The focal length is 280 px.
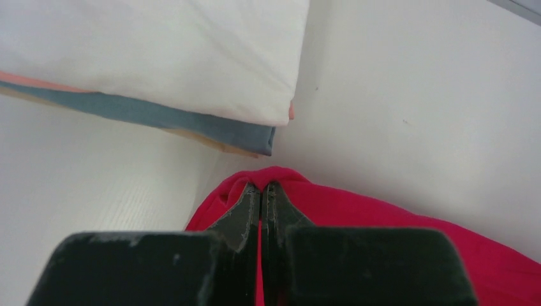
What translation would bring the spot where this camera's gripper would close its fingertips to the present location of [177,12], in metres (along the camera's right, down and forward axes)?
(-0.054, -0.105, 0.019)

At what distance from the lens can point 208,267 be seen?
3.1 centimetres

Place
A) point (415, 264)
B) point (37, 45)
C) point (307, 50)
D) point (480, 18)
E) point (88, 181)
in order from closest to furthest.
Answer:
point (415, 264)
point (37, 45)
point (88, 181)
point (307, 50)
point (480, 18)

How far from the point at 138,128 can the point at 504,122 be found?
1.333ft

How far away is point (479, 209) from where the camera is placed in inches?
12.19

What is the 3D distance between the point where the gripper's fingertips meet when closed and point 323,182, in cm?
14.9

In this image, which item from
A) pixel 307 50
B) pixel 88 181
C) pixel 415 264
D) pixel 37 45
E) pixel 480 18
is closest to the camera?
pixel 415 264

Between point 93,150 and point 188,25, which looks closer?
point 188,25

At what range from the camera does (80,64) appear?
0.158 m

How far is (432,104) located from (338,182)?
0.467 ft

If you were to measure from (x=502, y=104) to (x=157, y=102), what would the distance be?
375 mm

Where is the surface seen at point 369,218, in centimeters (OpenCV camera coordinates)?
(6.7, 4.4, 18.5)

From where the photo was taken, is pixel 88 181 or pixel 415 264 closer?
pixel 415 264

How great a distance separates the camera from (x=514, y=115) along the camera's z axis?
1.057ft

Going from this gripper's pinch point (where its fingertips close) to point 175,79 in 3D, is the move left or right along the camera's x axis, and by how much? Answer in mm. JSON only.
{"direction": "left", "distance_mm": 54}

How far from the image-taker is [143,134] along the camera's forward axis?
264 millimetres

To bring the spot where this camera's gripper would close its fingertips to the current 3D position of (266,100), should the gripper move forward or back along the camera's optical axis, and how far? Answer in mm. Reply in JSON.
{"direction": "forward", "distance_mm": 26}

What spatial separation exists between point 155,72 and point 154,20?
33mm

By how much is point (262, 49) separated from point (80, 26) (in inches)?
4.23

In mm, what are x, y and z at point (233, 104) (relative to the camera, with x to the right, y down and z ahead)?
(-23, -30, 173)

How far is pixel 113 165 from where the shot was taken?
0.848 feet

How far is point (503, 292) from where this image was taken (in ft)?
0.887

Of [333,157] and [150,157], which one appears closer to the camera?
[150,157]

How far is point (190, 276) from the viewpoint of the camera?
0.030 meters

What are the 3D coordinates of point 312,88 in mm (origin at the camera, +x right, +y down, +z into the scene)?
(44, -68, 290)

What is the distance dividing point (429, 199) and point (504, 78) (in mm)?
175

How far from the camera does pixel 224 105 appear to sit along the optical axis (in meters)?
0.172
